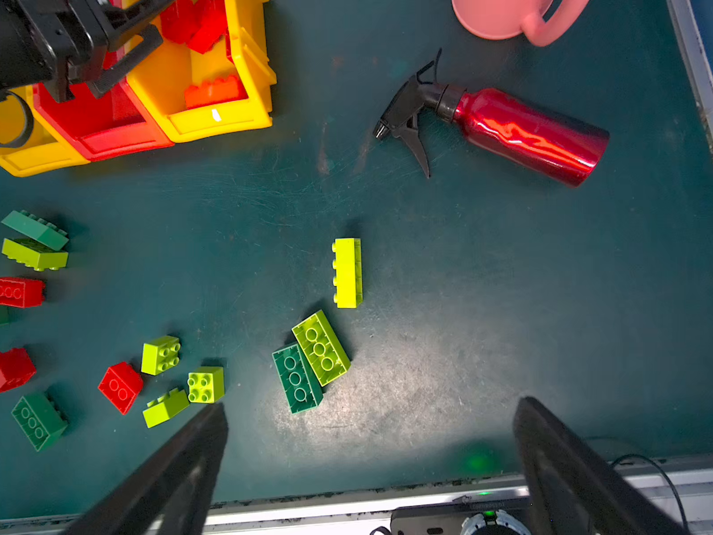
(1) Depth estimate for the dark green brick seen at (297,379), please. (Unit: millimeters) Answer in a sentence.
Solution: I'd say 329 millimetres.
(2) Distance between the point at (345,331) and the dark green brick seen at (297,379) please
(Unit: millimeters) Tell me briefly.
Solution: Looks like 70 millimetres.
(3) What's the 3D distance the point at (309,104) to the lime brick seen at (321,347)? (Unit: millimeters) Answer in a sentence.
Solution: I get 247 millimetres.
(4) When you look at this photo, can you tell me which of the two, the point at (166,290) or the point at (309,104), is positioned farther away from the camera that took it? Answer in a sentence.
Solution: It's the point at (166,290).
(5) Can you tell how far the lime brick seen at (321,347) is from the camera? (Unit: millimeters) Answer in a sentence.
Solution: It's about 322 millimetres away.
